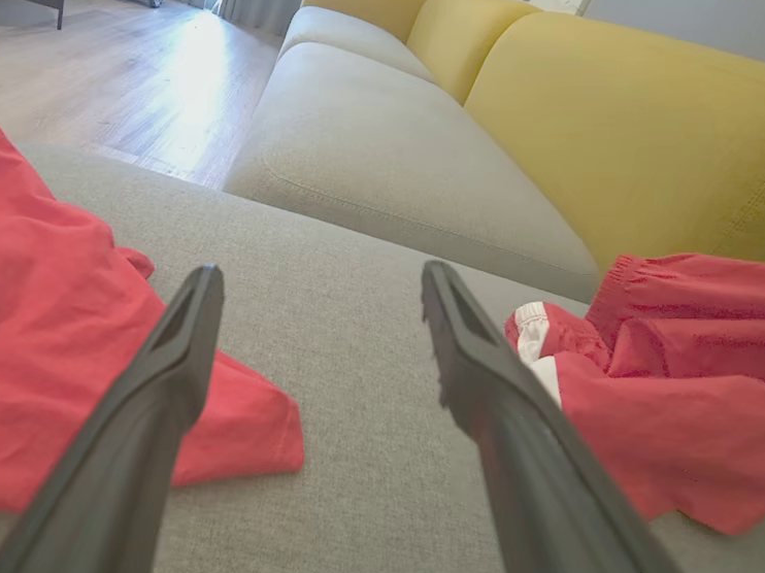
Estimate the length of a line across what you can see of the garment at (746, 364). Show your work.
True size ≈ 15.9 cm
Opposite edges: (740, 261), (756, 521)
Apparent size = √((756 − 740)² + (521 − 261)²) = 260 px
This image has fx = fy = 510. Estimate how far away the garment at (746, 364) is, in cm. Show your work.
Depth = focal length × true size ÷ apparent size = 510 × 15.9 ÷ 260 = 31.2 cm
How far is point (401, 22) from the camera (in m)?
2.724
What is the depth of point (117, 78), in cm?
175.1
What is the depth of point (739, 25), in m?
1.073
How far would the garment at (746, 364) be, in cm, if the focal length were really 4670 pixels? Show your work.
Depth = focal length × true size ÷ apparent size = 4670 × 15.9 ÷ 260 = 285.6 cm
